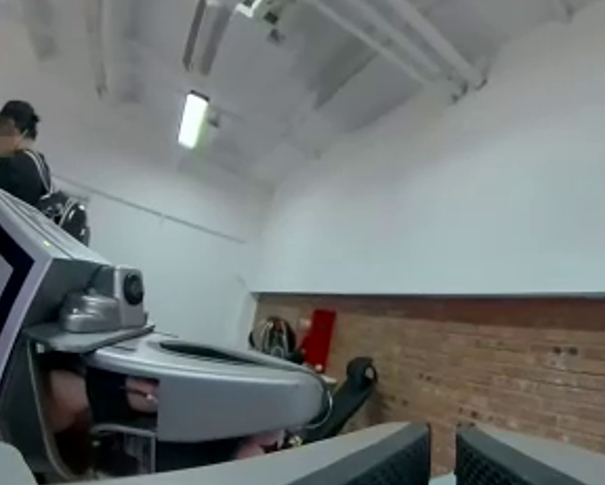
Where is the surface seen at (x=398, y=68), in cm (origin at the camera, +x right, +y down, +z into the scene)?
(63.1, -135.6, 224.4)

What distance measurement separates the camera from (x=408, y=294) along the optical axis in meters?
1.762

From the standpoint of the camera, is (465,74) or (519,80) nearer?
(519,80)

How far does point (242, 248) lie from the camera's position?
5.033 metres

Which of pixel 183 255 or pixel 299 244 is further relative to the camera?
pixel 183 255

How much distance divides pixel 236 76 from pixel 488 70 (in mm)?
1890

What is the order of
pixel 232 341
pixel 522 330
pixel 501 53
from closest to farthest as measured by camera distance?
pixel 522 330, pixel 501 53, pixel 232 341

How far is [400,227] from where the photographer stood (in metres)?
2.001

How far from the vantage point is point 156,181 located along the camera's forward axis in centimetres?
478.0

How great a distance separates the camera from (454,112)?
184.6 centimetres

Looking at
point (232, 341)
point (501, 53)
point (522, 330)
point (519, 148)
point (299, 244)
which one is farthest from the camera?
point (232, 341)

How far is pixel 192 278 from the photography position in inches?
186.78

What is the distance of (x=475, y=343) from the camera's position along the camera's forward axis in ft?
4.428

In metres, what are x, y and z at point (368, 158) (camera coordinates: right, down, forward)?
(0.538, -0.737, 2.734)

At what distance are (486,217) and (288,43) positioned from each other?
1.731 meters

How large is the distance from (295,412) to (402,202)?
6.725ft

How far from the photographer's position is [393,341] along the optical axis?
194.0 centimetres

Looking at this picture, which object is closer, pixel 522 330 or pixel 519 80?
pixel 522 330

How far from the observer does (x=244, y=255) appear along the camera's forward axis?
5.035 metres

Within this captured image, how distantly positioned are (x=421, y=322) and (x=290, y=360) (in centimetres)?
111.9

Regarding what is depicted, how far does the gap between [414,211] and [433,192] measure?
0.597 ft

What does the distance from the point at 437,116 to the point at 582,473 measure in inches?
91.97

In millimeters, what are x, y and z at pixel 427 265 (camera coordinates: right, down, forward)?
(669, 125, 1653)
